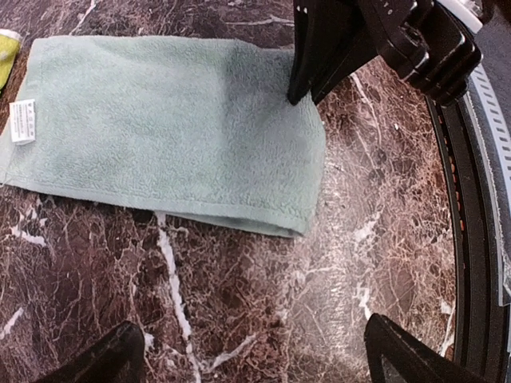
Using clock directions with 12 straight ahead, is the white tag at [21, 111] nearer 3 o'clock or 9 o'clock for someone in front of the camera facing it?
3 o'clock
If you read the photo like a line of English text, does the white tag at [21, 111] come after or before the middle?
before
